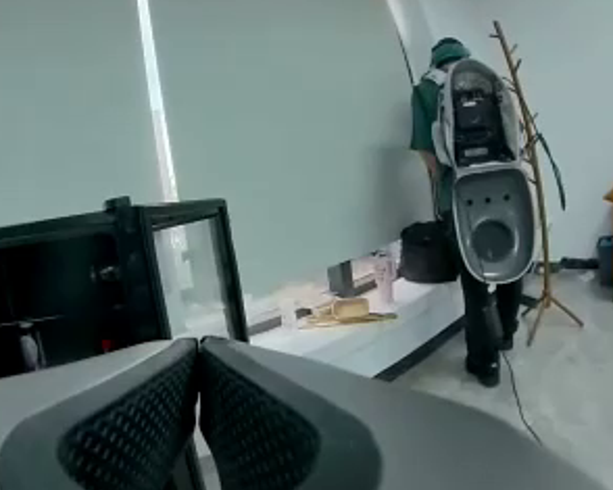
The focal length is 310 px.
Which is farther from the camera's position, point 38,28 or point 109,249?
point 38,28

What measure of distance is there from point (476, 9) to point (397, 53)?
123.7 centimetres

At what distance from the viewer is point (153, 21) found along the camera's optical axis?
3.299 feet

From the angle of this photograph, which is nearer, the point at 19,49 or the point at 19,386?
the point at 19,386

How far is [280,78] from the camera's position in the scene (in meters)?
1.404

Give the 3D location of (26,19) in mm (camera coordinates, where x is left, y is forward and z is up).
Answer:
(1045, 690, 861)

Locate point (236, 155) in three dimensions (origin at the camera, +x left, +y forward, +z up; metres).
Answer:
(0.290, 1.300, 0.383)

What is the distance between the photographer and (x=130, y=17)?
94.6 cm

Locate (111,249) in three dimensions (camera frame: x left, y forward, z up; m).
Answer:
(0.309, 0.446, -0.018)

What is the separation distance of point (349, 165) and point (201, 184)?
831 mm

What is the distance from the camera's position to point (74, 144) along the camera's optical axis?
90.2 centimetres

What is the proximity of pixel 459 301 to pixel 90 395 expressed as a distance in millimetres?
2182

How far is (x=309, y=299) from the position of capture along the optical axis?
1.642 meters

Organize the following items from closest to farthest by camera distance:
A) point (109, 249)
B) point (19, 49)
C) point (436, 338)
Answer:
1. point (109, 249)
2. point (19, 49)
3. point (436, 338)

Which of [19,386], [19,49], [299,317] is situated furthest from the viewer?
[299,317]

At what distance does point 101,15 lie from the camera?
0.872 m

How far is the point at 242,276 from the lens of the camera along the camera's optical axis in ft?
4.500

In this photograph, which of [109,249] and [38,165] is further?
[38,165]

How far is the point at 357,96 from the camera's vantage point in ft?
5.627

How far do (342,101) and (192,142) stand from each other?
35.49 inches

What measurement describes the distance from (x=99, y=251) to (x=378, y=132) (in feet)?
5.628

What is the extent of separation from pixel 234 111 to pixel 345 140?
652mm

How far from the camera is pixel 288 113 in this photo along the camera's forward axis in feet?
4.742
